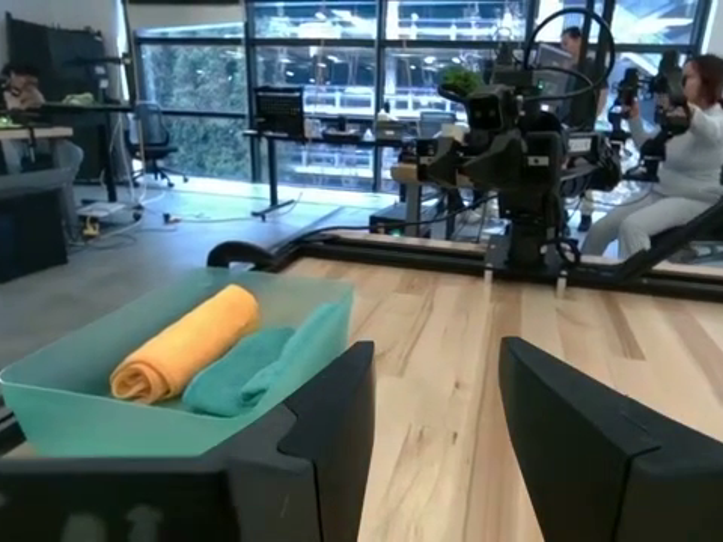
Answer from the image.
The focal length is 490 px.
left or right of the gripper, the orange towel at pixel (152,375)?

left

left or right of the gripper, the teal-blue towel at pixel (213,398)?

left

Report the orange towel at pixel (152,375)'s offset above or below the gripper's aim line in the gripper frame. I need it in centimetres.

down by 13.6 cm

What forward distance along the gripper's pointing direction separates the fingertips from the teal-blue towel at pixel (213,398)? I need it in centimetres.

20.6 cm

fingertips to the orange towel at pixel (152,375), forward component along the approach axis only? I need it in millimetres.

214 mm

